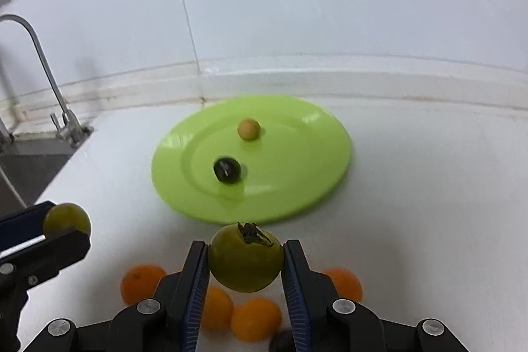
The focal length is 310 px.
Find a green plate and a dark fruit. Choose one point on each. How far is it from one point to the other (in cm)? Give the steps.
Green plate: at (299, 156), depth ~ 32.8 cm
Dark fruit: at (225, 167), depth ~ 30.1 cm
Difference across the image ~ 7.9 cm
Depth difference = 32.8 - 30.1 = 2.7 cm
Distance = sqrt(difference across the image**2 + depth difference**2) = sqrt(7.9**2 + 2.7**2) = 8.3 cm
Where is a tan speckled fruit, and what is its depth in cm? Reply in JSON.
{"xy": [250, 127], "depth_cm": 35.5}
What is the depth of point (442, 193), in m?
0.262
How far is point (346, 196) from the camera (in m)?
0.282
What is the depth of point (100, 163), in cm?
39.1
